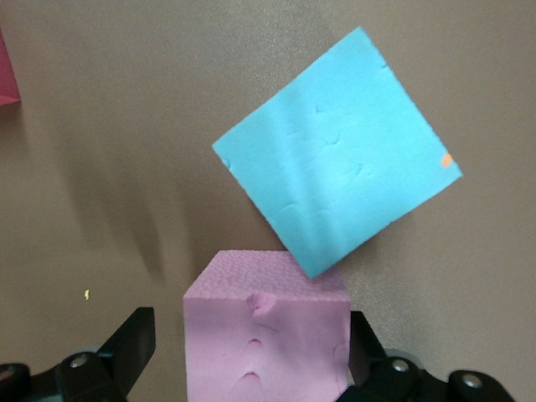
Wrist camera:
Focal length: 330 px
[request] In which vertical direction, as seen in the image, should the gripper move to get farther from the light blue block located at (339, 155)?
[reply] Down.
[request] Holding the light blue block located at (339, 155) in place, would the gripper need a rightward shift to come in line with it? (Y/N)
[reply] Y.
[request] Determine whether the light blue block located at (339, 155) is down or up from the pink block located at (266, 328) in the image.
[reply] Up.
